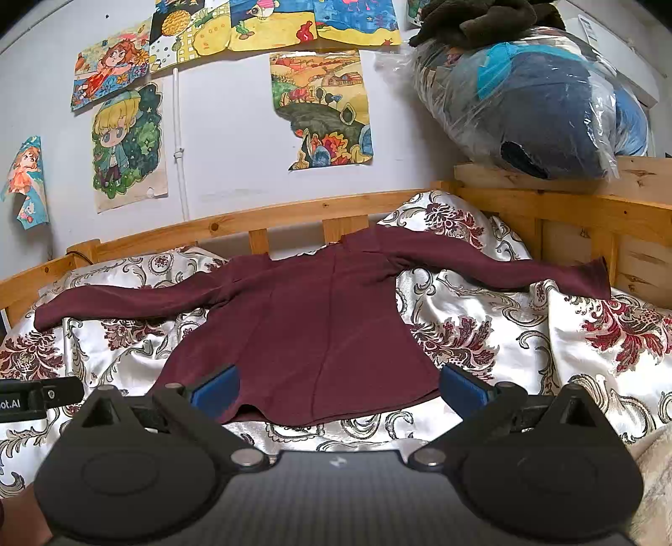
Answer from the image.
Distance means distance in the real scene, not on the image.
Operator: Measure the straight-line distance from the point at (287, 153) to the point at (277, 240). Tell me briefly.
Robot: 24.1cm
Operator: Which is at a greater distance from the camera, the point at (469, 39) or the point at (277, 240)? Tell me briefly.
Robot: It's the point at (277, 240).
Operator: What distance separates the point at (495, 345) from the point at (469, 39)? Tell me briefly.
Robot: Somewhere around 61.8cm.
Operator: Compute the norm of the vector from the point at (513, 105) to the point at (116, 218). Tell me briefly.
Robot: Roughly 100.8cm.
Operator: What distance is the point at (513, 105) from the camera at? Tell me briefly.
Robot: I'd estimate 39.7cm.
Operator: Which is more close to camera, the point at (140, 282) or the point at (287, 153)? Tell me briefly.
Robot: The point at (140, 282) is in front.
Operator: Depth reading at the point at (116, 218)? Tell me briefly.
Robot: The point at (116, 218) sits about 72.6cm away.
